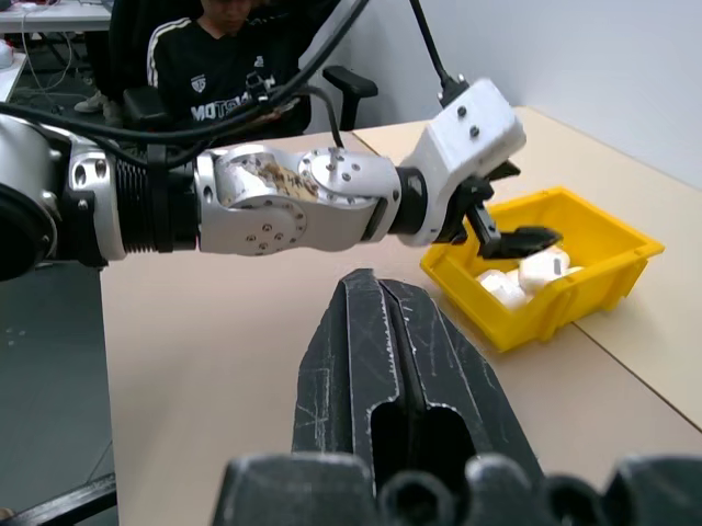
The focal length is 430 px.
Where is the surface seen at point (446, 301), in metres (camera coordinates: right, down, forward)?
(0.093, 0.037, 0.400)

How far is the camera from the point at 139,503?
0.255 m

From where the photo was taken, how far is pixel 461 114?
0.835 feet

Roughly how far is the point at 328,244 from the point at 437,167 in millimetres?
84

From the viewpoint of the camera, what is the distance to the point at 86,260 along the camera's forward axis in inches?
9.27

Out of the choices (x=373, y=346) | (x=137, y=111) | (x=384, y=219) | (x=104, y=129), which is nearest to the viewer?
(x=373, y=346)

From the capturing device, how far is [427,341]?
0.228 ft

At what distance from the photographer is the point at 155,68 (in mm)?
1109

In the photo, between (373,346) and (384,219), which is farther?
(384,219)

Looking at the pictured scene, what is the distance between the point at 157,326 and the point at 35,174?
19.3cm

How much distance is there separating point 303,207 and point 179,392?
177mm

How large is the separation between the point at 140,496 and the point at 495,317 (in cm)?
27.3

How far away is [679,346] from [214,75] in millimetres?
1142

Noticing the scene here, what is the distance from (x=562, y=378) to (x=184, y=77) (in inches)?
44.26

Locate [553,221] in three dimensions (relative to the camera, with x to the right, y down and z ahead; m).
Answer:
(0.213, -0.041, 0.444)

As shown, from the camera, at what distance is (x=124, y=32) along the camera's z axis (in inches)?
44.52

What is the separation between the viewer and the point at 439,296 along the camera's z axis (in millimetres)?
406

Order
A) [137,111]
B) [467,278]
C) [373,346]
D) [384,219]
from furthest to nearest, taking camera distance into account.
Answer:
1. [137,111]
2. [467,278]
3. [384,219]
4. [373,346]

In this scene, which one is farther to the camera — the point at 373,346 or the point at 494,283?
the point at 494,283

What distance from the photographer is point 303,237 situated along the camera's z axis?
26.7 cm

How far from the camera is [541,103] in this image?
80.1 centimetres

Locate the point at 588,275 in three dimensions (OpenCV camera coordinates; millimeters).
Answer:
(187, 11, 333)

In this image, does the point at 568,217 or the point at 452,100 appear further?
the point at 568,217
